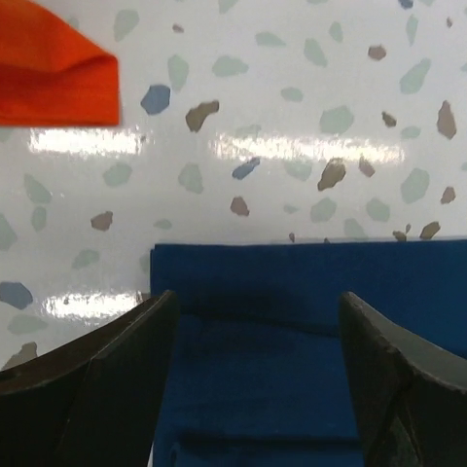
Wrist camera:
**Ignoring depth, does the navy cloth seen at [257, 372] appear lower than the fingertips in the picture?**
Yes.

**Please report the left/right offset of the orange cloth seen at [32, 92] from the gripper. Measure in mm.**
99 millimeters to the left.

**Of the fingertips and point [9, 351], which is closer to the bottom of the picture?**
Point [9, 351].

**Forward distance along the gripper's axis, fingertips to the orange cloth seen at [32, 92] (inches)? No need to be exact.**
3 inches.

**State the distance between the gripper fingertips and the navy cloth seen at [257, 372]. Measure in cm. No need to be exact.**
7 centimeters.

